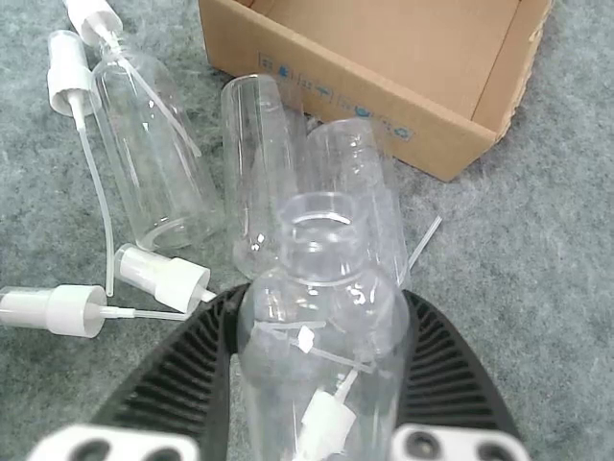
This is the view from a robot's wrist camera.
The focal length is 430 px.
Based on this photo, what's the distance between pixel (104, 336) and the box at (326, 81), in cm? about 16.3 centimeters
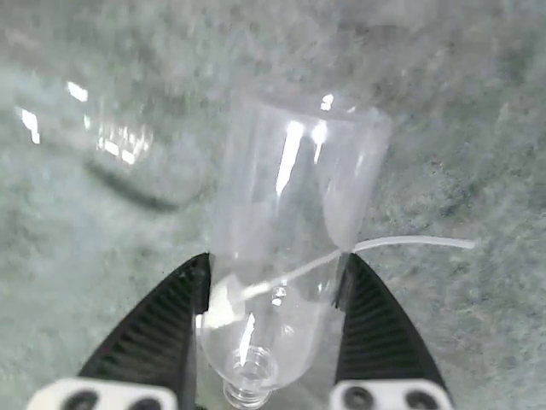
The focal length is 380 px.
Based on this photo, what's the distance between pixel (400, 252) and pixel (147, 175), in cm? about 12.6 centimeters
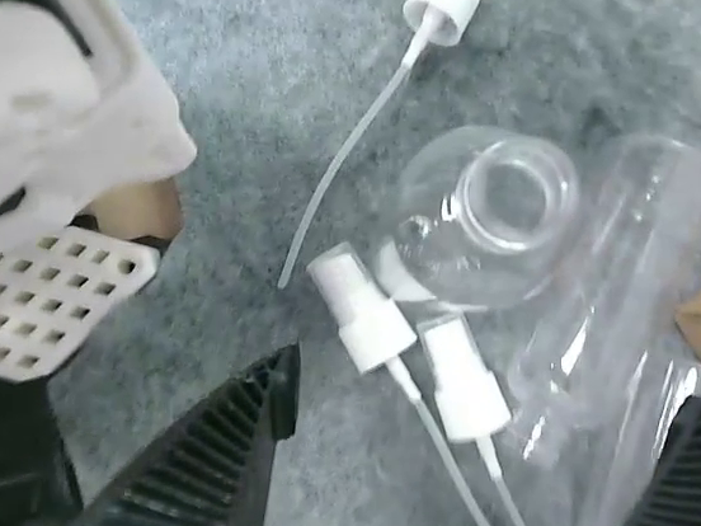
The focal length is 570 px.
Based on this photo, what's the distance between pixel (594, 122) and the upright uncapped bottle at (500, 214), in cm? about 5.3 centimeters
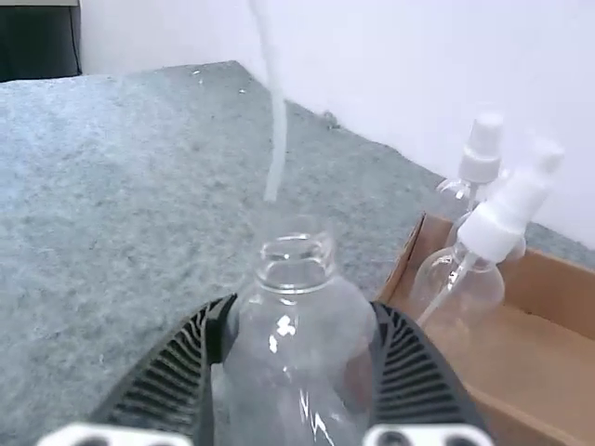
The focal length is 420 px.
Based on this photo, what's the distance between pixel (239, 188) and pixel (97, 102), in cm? about 20.5 centimeters
